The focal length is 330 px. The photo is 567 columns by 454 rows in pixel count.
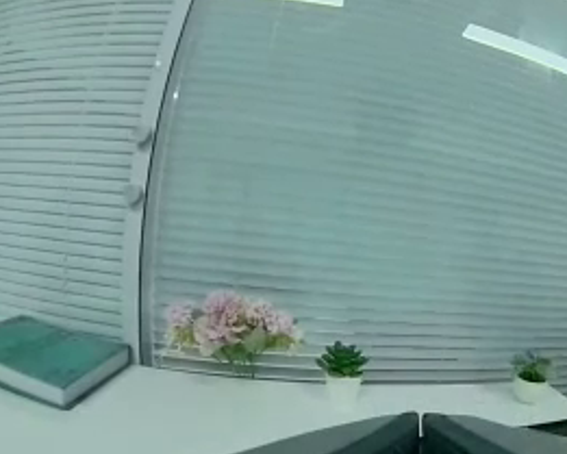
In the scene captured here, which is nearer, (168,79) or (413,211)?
(413,211)

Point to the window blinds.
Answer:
(361, 98)

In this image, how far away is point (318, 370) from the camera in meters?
0.522

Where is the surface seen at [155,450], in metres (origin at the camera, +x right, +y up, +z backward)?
(-0.162, -0.242, -0.339)

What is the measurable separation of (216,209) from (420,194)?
336 mm

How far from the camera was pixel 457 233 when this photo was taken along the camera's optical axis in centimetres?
50.2

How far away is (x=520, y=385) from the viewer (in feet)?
1.321

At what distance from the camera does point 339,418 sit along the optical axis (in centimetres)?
40.9

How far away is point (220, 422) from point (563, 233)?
0.673 m

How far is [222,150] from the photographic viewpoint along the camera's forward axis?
0.557 meters

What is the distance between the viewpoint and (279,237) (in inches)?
21.35

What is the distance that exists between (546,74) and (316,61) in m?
0.456

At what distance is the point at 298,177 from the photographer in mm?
540

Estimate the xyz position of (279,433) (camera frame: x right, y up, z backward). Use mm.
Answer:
(-21, -256, -380)

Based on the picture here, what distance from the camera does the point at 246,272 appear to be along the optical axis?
1.799 feet

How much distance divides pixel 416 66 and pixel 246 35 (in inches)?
11.73

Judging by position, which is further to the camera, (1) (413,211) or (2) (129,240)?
(2) (129,240)
